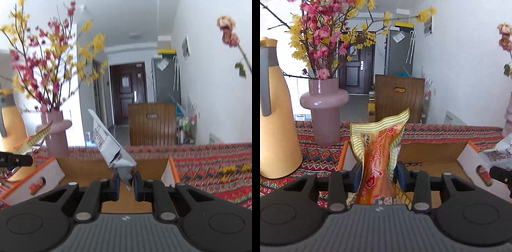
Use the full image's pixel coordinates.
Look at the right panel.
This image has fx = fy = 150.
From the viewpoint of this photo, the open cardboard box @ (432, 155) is 0.36 m away.
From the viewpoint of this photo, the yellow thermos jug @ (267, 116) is 0.20 m away.
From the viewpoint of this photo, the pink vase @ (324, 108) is 0.37 m away.
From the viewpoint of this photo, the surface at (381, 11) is 3.10 m away.
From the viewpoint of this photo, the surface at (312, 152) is 0.37 m away.
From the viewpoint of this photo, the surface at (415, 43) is 2.57 m away.
